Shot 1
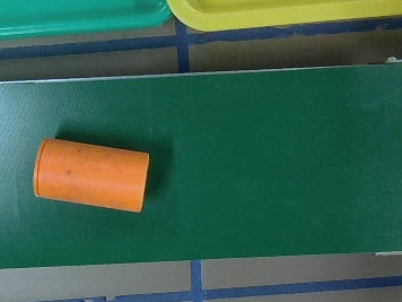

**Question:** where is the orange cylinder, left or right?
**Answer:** left

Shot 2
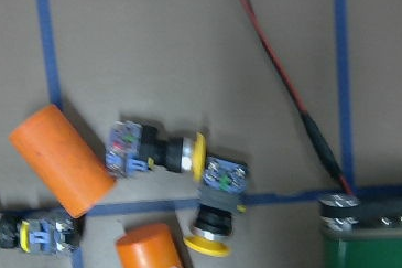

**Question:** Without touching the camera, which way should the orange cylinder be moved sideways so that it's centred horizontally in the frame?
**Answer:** right

